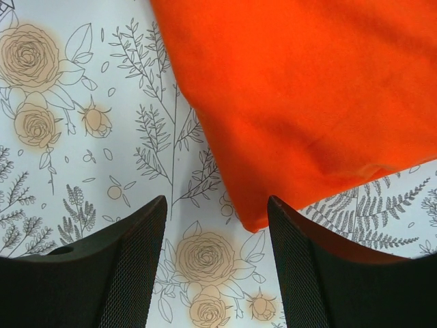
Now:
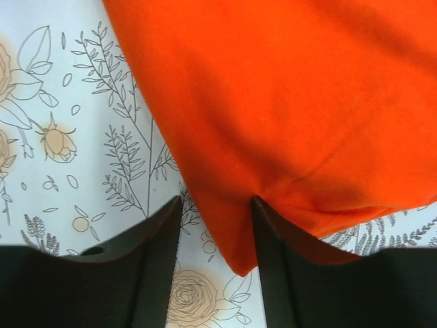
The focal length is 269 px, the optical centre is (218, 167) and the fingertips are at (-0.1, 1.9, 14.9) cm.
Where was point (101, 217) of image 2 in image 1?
[132, 185]
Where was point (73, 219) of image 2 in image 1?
[108, 187]
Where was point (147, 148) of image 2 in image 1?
[172, 123]
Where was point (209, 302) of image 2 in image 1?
[227, 262]
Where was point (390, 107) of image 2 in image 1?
[385, 86]
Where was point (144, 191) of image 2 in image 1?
[169, 161]
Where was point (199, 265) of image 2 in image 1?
[218, 227]
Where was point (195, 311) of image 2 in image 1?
[215, 272]
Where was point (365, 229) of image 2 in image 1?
[364, 191]
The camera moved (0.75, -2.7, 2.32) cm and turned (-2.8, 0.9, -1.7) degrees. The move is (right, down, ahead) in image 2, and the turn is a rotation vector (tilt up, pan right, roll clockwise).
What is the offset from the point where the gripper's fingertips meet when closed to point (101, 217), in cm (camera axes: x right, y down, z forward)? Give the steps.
Same point in image 1: (132, 185)
Lens distortion: small
With the camera's turn undone = (132, 185) rotated by (2.8, -0.9, 1.7) degrees = (127, 169)
Parallax in y = 169 - 217 = -48 px
Pixels from centre = 169 - 167 = 2 px
Depth = (focal length * move down - pixels from centre * move ahead) / parallax = (269 * (-2.7) - 2 * 2.32) / (-48) = (-726.3 - 4.64) / (-48) = -730.94 / (-48) = 15.2 cm
Right of the camera = (x - centre x) * depth / focal length = (101 - 218) * 15.2 / 269 = -6.6 cm
Down from the camera = (y - centre y) * depth / focal length = (217 - 167) * 15.2 / 269 = 2.8 cm
Offset = (right, down, depth) - fingertips = (-6.6, 2.8, 15.2) - (-0.1, 1.9, 14.9) = (-6.5, 0.9, 0.3) cm
Between the fingers? no
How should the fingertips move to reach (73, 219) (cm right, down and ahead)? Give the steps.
Same point in image 1: (108, 187)
Lens distortion: small
With the camera's turn undone = (108, 187) rotated by (2.8, -0.9, 1.7) degrees = (103, 171)
Parallax in y = 171 - 219 = -48 px
Pixels from centre = 171 - 167 = 4 px
Depth = (focal length * move down - pixels from centre * move ahead) / parallax = (269 * (-2.7) - 4 * 2.32) / (-48) = (-726.3 - 9.28) / (-48) = -735.58 / (-48) = 15.3 cm
Right of the camera ≈ -8.4 cm
Down from the camera ≈ 3.0 cm
Offset = (right, down, depth) - fingertips = (-8.4, 3.0, 15.3) - (-0.1, 1.9, 14.9) = (-8.3, 1.1, 0.4) cm
Between the fingers? no
